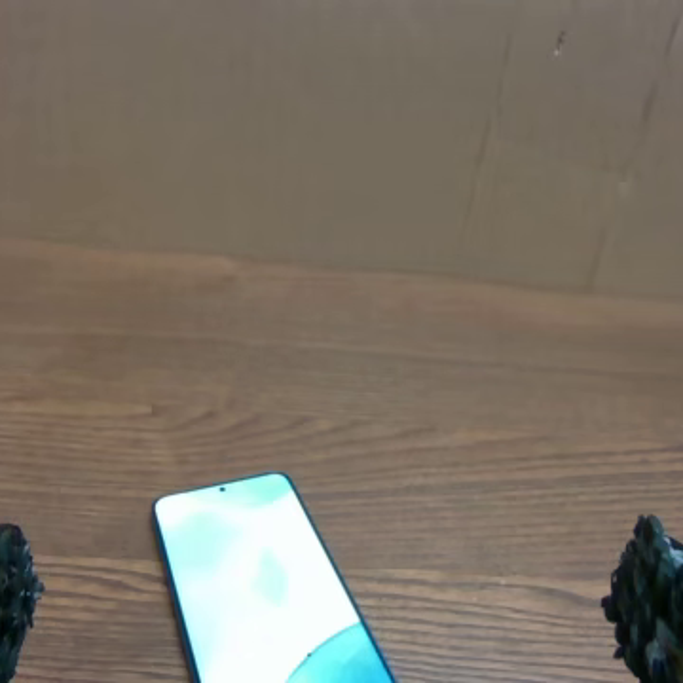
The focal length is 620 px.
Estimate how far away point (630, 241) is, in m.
0.624
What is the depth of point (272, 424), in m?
0.395
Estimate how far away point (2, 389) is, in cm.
39.2
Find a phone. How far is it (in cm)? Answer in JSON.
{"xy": [272, 627], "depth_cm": 26.2}
